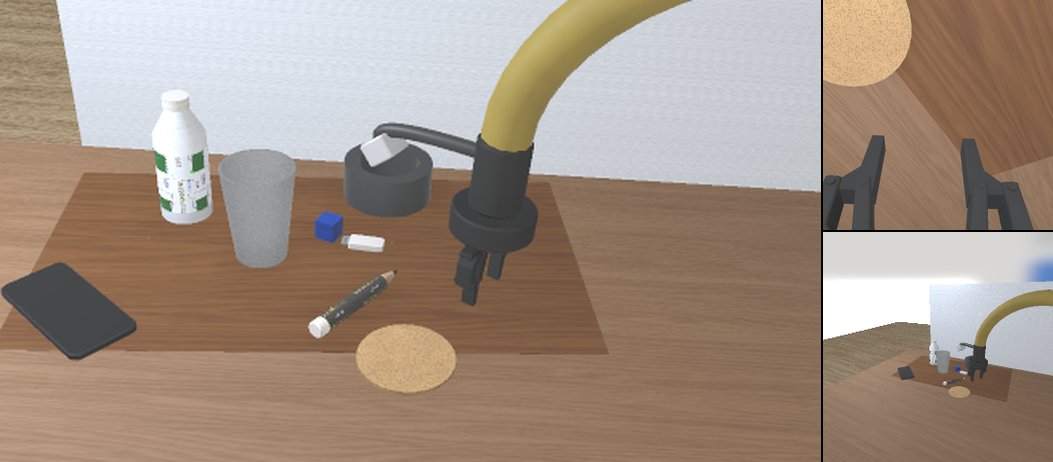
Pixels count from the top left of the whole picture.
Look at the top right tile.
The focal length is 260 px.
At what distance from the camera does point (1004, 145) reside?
0.813ft

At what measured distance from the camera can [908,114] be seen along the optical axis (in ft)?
0.738

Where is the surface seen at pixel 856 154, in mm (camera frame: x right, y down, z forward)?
(-84, 41, 259)

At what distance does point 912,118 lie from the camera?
22.8 centimetres

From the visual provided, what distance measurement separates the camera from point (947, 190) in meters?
0.297

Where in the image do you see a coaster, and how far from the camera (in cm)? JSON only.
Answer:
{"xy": [843, 37], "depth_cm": 17.6}

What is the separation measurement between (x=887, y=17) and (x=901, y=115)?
87mm

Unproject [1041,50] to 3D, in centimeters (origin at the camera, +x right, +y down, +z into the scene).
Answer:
(7.3, -4.6, 18.6)

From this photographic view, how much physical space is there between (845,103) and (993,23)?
0.135 meters

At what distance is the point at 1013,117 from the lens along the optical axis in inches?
8.90

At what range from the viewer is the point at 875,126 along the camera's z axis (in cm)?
23.4

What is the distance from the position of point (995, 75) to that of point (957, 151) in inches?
3.55

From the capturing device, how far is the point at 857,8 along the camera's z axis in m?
0.163

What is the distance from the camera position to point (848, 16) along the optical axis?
0.547ft
